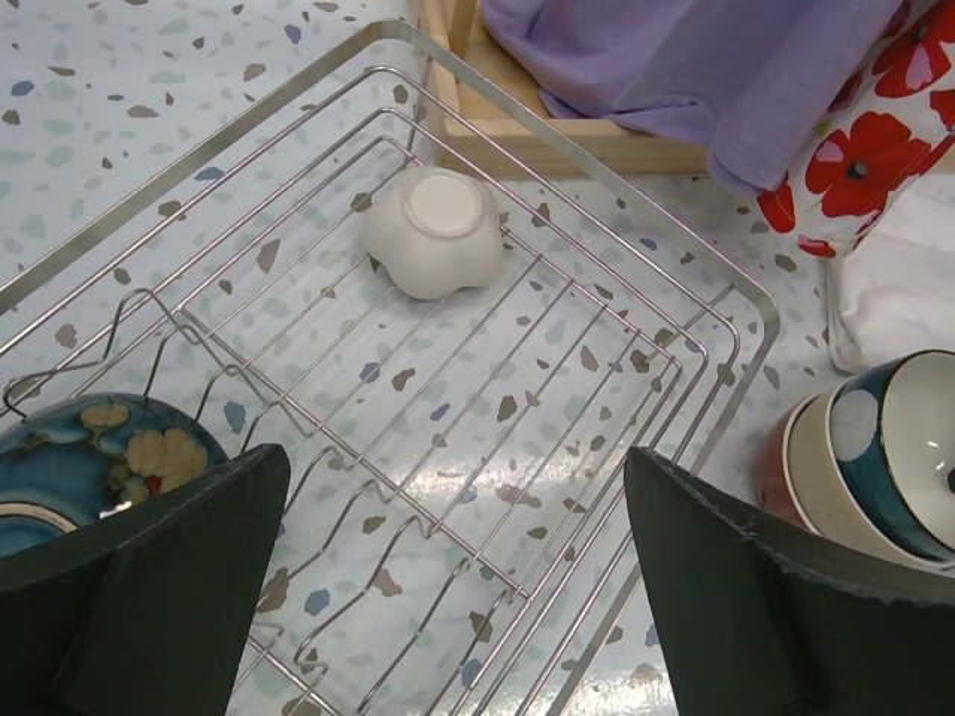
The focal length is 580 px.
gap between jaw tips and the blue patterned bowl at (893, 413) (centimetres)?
26.8
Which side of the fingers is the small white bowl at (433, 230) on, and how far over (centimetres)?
left 2.4
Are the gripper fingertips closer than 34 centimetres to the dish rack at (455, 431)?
yes
